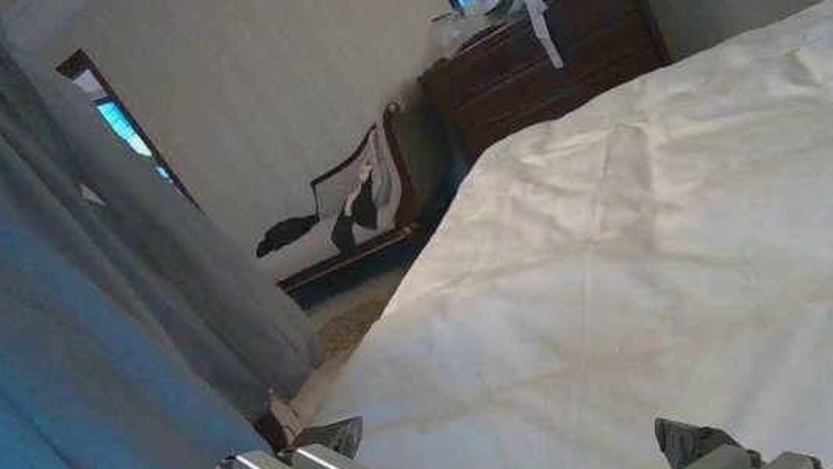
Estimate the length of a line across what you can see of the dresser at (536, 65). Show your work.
True span: about 114.7 cm
Opposite edges: (440, 114), (649, 9)
Span in pixels = sqrt((649 - 440)^2 + (114 - 9)^2) = 234 px
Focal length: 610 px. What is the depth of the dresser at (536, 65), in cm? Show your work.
Distance from the camera = focal length * true span / span in pixels = 610 * 114.7 / 234 = 299.0 cm
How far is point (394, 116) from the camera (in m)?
3.087
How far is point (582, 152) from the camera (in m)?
1.271
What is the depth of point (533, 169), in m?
1.370
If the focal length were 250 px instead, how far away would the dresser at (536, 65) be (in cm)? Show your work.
Distance from the camera = focal length * true span / span in pixels = 250 * 114.7 / 234 = 122.5 cm
